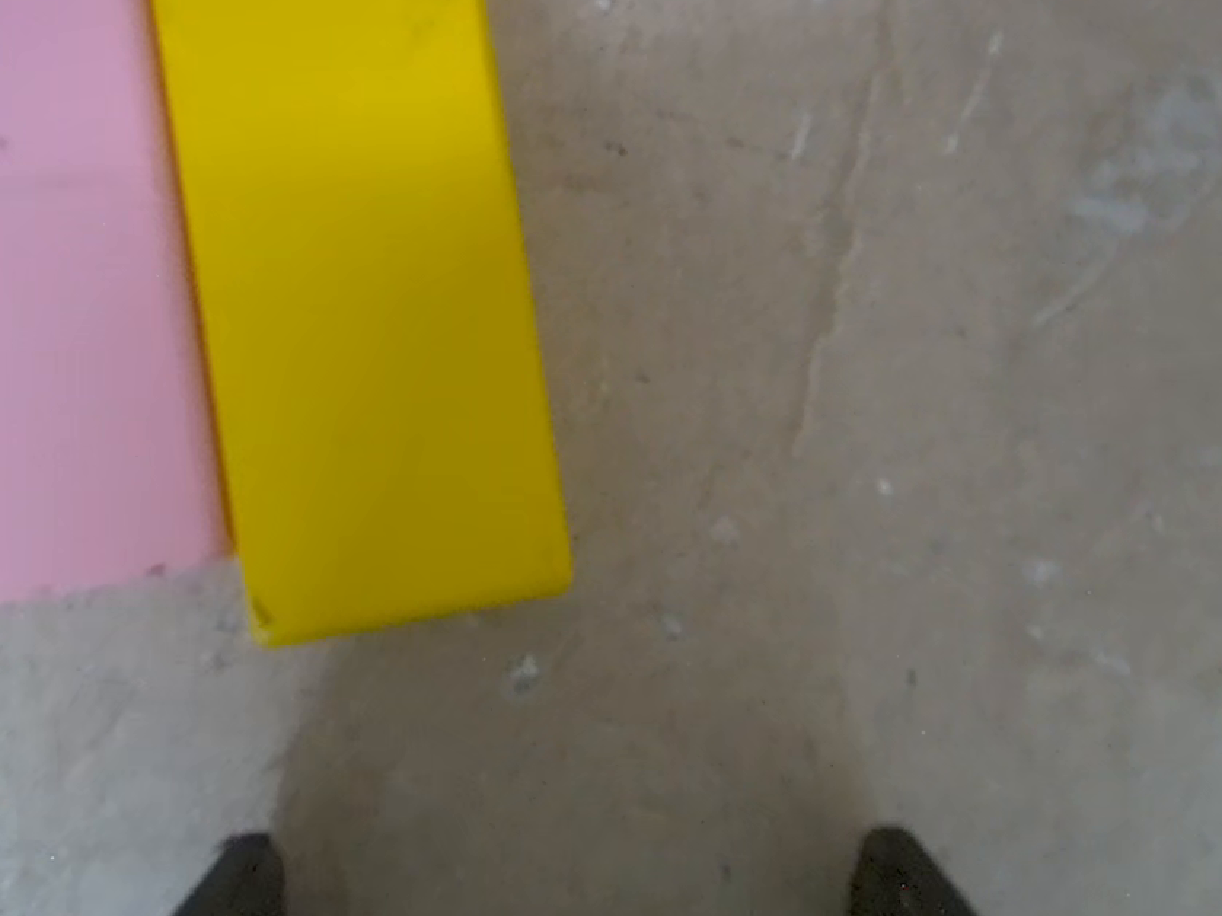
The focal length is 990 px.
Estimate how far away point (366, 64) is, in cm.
8.6
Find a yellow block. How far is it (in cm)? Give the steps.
Location: (369, 268)
Endpoints: (196, 295), (524, 245)
Apparent size = √((524 − 196)² + (295 − 245)²) = 332 px
True size ≈ 2.9 cm
Depth = focal length × true size ÷ apparent size = 990 × 2.9 ÷ 332 = 8.6 cm
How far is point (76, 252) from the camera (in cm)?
8.5
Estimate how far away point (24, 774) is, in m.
0.099
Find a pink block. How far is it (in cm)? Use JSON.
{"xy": [5, 224], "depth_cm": 8.6}
